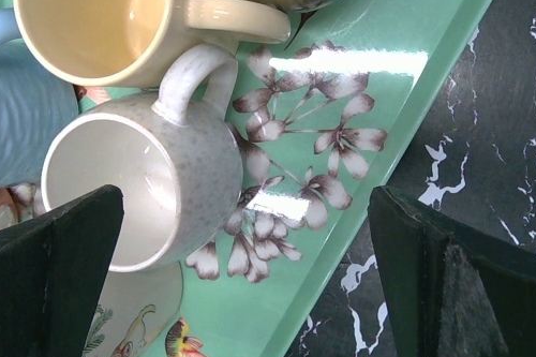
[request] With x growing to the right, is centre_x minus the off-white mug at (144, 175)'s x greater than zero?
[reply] Yes.
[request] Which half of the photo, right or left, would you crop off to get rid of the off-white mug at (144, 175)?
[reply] Left.
